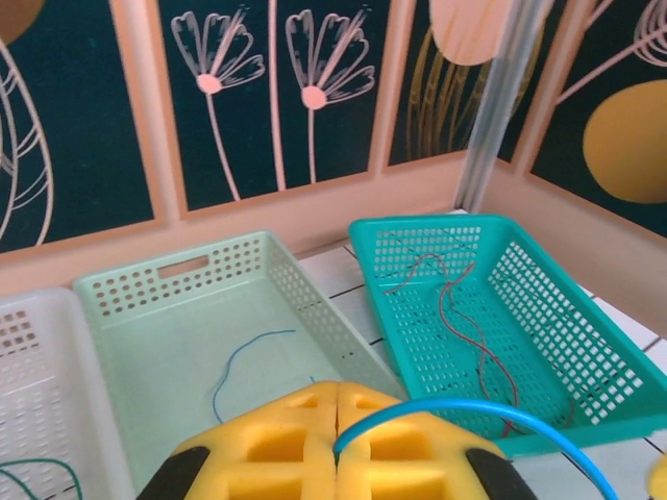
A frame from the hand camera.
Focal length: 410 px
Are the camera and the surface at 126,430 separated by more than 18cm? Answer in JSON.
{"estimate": true}
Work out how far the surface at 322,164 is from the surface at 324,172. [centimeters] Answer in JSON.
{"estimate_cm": 1.5}
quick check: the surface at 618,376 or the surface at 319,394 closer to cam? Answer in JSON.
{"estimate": "surface at 319,394"}
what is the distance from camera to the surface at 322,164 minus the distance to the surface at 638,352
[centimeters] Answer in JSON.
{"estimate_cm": 21.9}
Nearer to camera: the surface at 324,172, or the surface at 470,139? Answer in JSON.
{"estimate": "surface at 324,172"}
